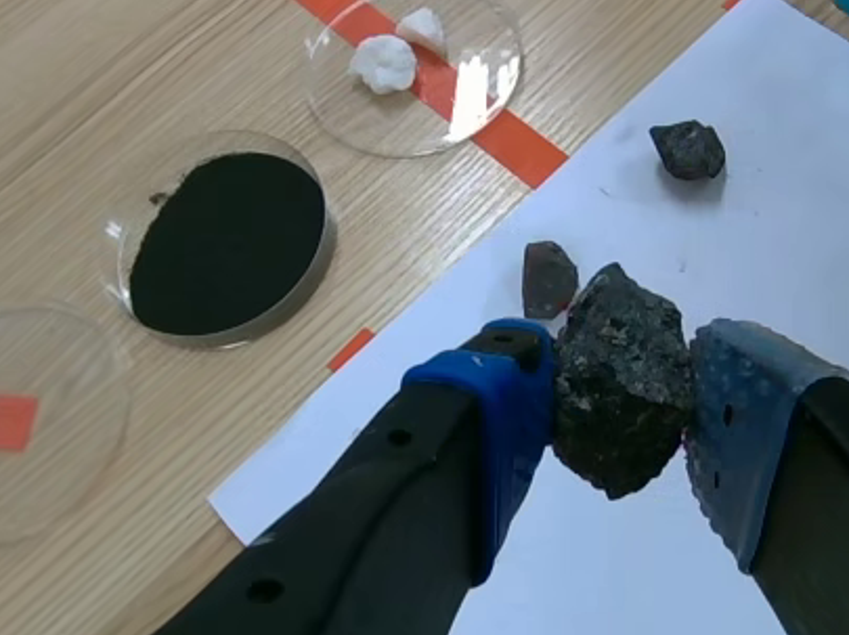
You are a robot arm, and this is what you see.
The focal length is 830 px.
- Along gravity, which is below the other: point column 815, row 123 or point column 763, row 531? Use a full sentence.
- The one that's lower is point column 815, row 123.
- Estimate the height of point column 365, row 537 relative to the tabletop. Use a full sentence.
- Measured up from the tabletop, point column 365, row 537 is at 0.181 m.
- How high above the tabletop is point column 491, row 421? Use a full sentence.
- Measured up from the tabletop, point column 491, row 421 is at 0.155 m.
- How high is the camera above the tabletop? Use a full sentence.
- The lens's height over the tabletop is 0.264 m.
